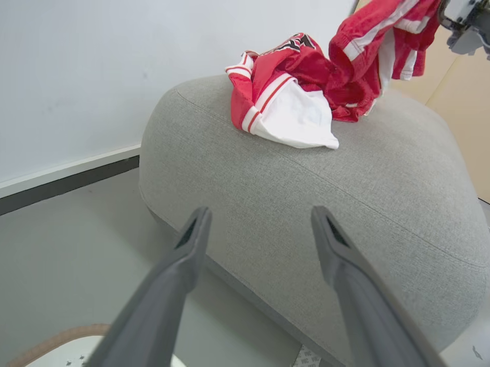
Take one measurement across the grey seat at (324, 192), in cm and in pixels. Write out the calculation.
True span ≈ 50.4 cm
Opposite edges: (188, 82), (475, 315)
Span in pixels = sqrt((475 - 188)^2 + (315 - 82)^2) = 370 px
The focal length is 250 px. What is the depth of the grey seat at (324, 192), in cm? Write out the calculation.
Distance from the camera = focal length * true span / span in pixels = 250 * 50.4 / 370 = 34.1 cm
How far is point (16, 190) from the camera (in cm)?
47.1
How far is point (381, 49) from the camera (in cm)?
33.5
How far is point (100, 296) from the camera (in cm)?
42.6
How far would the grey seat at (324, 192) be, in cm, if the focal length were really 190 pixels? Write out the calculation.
Distance from the camera = focal length * true span / span in pixels = 190 * 50.4 / 370 = 25.9 cm
